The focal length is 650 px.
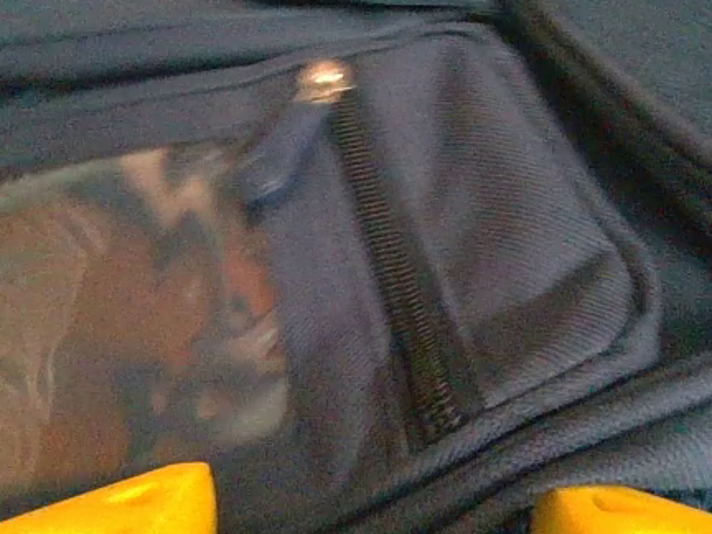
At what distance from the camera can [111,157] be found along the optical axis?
16.6cm

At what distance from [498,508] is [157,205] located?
10.5 cm

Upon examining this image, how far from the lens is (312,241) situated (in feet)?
0.48

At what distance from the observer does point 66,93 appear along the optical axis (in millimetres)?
178

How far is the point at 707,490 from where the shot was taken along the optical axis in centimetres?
9.2

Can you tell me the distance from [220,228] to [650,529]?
10.9 centimetres

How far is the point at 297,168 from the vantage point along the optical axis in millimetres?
157

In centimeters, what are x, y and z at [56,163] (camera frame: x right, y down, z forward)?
(-7.6, -2.6, 16.6)

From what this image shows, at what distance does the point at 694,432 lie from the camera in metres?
0.09

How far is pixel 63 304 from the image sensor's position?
0.14 metres

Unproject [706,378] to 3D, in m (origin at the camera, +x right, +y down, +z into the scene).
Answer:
(0.052, 0.017, 0.097)

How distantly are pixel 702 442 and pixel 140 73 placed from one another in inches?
6.28

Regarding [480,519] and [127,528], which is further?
[480,519]

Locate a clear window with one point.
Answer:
(68,343)

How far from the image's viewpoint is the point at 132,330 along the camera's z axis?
140mm

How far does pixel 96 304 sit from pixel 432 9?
0.395 feet

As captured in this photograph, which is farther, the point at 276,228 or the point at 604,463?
the point at 276,228
